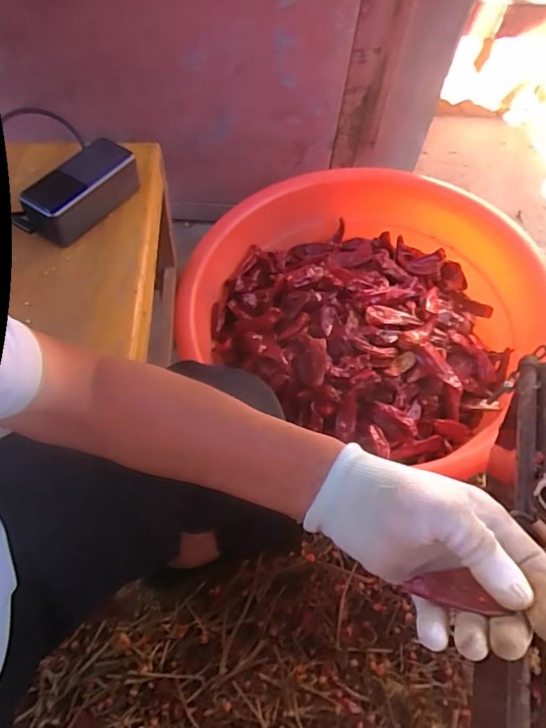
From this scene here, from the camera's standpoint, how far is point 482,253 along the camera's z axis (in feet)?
2.98

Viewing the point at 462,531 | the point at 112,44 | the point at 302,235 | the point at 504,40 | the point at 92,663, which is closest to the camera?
the point at 462,531

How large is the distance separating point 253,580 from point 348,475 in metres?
0.51

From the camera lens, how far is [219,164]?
982 millimetres

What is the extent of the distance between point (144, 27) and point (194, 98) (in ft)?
0.43

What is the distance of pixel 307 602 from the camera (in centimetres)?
71.5

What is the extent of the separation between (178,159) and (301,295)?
0.40 m

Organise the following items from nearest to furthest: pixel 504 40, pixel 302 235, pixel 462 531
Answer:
1. pixel 462 531
2. pixel 302 235
3. pixel 504 40

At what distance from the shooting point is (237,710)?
2.124 ft

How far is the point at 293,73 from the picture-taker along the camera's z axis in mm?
836

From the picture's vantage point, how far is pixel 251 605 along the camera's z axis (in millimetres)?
723

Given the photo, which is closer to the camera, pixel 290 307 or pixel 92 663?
pixel 92 663

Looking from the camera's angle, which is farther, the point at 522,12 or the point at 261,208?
the point at 522,12

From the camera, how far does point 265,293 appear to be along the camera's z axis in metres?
0.86

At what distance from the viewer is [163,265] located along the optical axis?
2.608 feet

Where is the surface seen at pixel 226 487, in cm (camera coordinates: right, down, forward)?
(-3.3, 8.9, 36.1)

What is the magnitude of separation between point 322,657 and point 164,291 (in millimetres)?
579

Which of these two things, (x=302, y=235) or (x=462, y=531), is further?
(x=302, y=235)

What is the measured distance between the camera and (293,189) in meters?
0.90

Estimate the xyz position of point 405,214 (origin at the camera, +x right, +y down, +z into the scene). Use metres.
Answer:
(0.242, -0.274, 0.922)

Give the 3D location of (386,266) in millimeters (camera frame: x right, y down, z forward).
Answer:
(202, -174, 896)

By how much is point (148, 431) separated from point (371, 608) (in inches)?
20.10

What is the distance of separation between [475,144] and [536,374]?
965 millimetres
